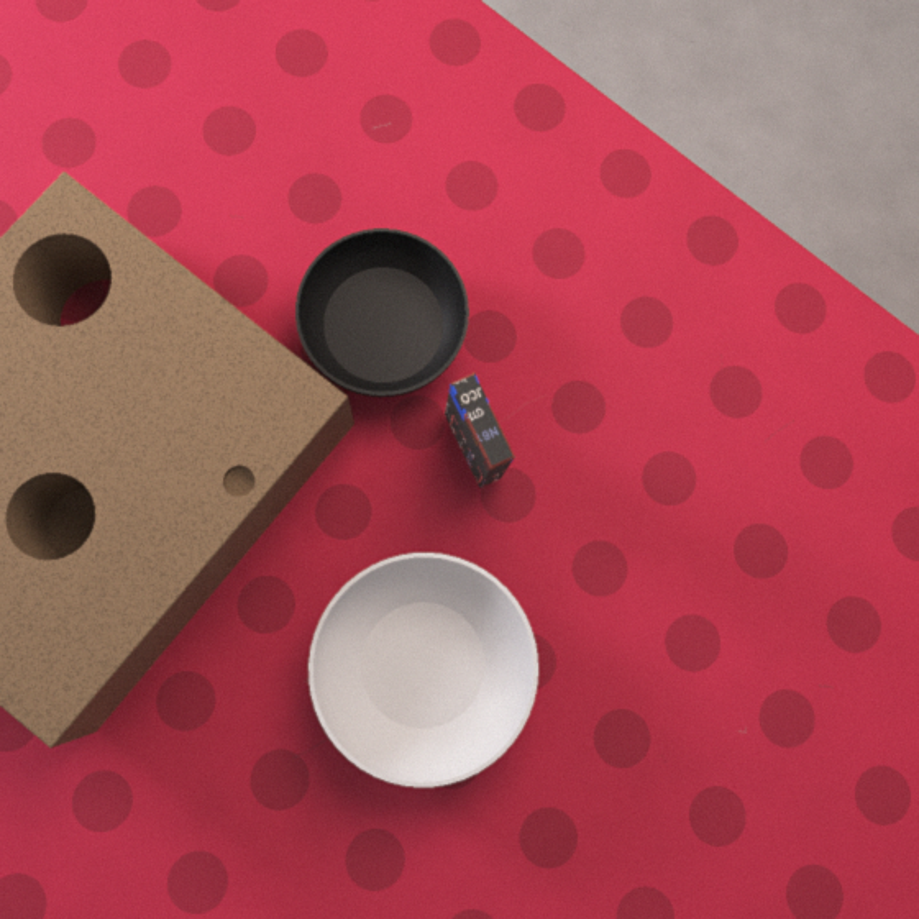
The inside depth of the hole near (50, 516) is 5.0 cm.
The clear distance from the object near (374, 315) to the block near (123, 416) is 0.6 cm.
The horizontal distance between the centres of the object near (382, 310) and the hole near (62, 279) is 14.2 cm.
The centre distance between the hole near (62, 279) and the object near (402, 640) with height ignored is 23.7 cm.
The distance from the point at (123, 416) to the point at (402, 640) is 16.7 cm.
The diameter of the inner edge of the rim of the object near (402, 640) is 10.0 cm.
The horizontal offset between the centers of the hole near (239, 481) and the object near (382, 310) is 10.7 cm.
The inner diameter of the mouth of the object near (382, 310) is 8.1 cm.
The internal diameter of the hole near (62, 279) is 4.3 cm.
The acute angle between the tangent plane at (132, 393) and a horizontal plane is 0°.
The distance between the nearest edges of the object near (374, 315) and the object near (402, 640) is 7.7 cm.
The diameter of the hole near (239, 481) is 1.4 cm.
